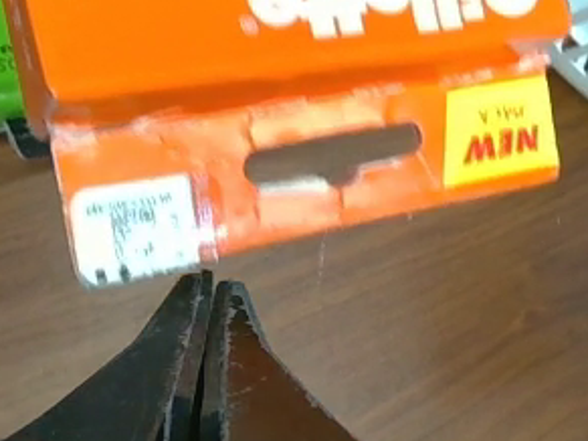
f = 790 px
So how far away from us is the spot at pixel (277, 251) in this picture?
The camera is 421 millimeters from the spot at pixel (277, 251).
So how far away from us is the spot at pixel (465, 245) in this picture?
The camera is 476 millimeters from the spot at pixel (465, 245).
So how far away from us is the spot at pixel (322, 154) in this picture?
The camera is 138 millimeters from the spot at pixel (322, 154).
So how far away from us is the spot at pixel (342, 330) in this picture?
The camera is 433 millimeters from the spot at pixel (342, 330).
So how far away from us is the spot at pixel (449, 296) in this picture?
The camera is 466 millimeters from the spot at pixel (449, 296).
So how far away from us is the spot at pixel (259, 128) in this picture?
The camera is 132 millimeters from the spot at pixel (259, 128).
